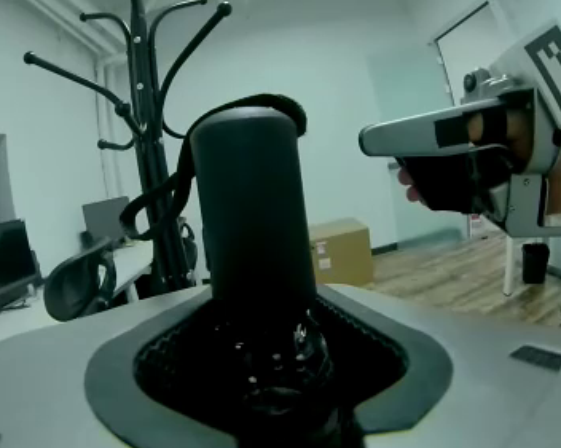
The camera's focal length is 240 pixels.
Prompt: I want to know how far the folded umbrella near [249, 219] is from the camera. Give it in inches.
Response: Estimated at 3.5 inches.

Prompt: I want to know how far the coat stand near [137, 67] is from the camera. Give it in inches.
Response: Estimated at 12.8 inches.

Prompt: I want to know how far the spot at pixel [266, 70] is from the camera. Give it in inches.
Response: Estimated at 88.6 inches.

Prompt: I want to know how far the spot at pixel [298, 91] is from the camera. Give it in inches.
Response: Estimated at 91.8 inches.

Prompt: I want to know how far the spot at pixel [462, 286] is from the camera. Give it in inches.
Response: Estimated at 74.1 inches.

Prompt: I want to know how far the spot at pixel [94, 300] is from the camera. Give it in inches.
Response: Estimated at 23.6 inches.

